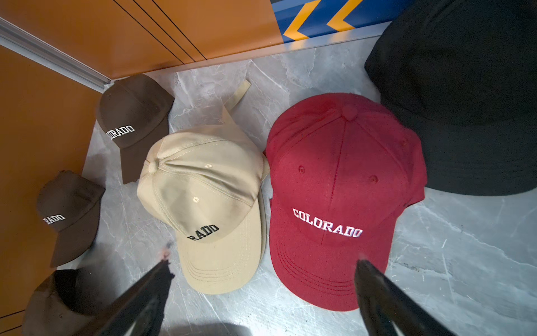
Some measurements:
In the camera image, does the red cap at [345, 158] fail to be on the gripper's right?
no
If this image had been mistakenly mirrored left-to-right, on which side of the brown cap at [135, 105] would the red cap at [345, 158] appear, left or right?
left
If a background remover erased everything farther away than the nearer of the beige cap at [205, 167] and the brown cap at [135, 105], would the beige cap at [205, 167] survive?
yes
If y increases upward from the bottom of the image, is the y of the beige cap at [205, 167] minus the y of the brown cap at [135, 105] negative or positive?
negative
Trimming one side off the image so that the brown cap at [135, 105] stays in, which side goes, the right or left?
right
